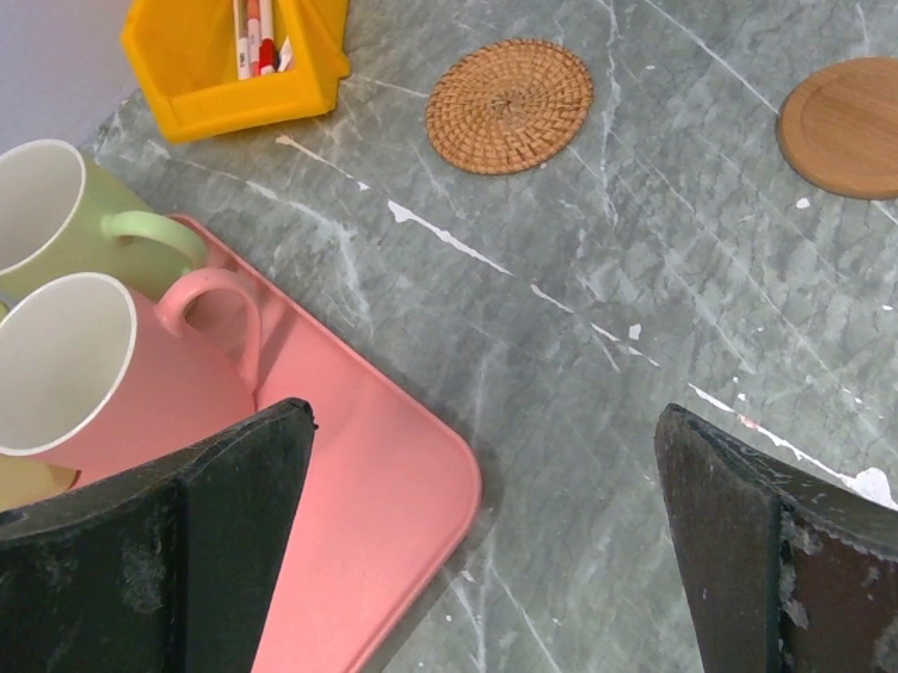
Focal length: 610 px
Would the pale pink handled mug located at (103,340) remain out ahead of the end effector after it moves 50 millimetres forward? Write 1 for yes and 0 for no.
1
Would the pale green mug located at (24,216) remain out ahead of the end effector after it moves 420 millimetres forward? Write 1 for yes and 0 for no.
0
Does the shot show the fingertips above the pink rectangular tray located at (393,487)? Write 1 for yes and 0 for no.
1
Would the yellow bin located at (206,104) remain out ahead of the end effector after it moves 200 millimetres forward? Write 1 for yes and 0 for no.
1
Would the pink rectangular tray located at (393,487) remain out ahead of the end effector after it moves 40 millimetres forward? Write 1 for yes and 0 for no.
1
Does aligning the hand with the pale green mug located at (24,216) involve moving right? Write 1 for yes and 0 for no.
0
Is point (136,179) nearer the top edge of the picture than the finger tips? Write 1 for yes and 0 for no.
1
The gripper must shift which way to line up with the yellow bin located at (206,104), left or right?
Left
